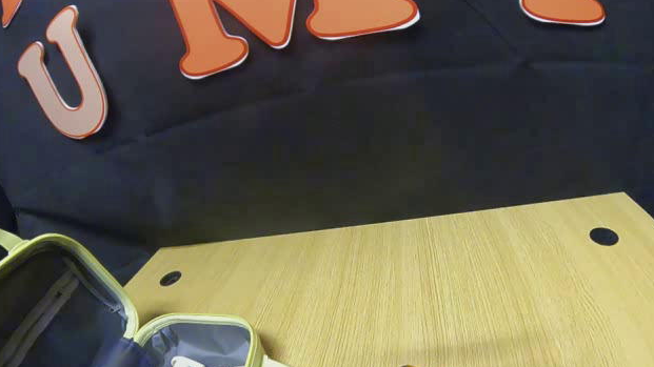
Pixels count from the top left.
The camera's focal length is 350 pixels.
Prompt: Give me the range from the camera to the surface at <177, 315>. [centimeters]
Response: 38.5 centimeters, roughly.

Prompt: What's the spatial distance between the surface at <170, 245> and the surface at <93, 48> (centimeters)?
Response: Approximately 52.9 centimeters.

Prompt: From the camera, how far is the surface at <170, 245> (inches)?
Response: About 28.5 inches.

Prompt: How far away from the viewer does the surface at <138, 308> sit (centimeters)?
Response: 54.0 centimeters or so.

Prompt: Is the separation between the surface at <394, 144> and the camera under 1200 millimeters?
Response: Yes.

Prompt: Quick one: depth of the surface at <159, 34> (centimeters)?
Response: Roughly 45.0 centimeters.

